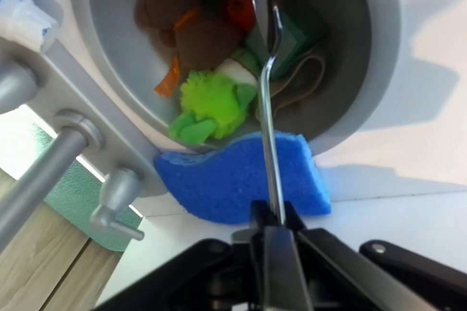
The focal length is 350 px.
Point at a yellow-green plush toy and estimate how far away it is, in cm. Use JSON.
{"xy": [219, 90], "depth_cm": 21.6}
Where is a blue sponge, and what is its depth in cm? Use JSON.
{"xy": [214, 181], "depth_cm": 23.5}
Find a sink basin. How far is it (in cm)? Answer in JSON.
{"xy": [328, 116], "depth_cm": 19.1}
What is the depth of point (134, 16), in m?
0.21
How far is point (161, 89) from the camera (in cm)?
23.5
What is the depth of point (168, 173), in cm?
25.6
